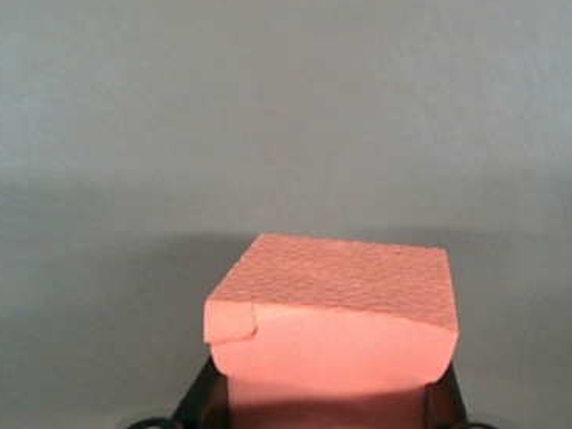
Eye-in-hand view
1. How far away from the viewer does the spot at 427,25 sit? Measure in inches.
10.4 inches
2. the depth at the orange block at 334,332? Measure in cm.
13.7 centimeters
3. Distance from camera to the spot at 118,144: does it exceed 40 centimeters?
no
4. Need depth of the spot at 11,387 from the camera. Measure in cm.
28.8 centimeters
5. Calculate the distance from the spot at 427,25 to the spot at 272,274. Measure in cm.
16.2 centimeters
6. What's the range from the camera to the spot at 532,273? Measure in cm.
27.7 centimeters
